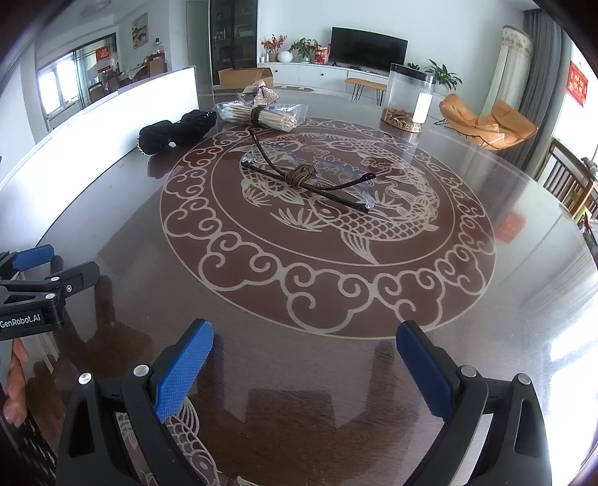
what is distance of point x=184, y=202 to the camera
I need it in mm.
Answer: 181 millimeters.
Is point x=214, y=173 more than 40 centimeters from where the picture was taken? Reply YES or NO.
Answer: NO.
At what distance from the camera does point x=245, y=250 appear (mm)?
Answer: 153 millimeters.
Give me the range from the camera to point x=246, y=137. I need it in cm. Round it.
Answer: 27 centimeters.
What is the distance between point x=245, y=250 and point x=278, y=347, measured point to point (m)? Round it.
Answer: 0.07 meters.
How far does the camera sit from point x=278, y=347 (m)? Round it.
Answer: 0.11 meters.
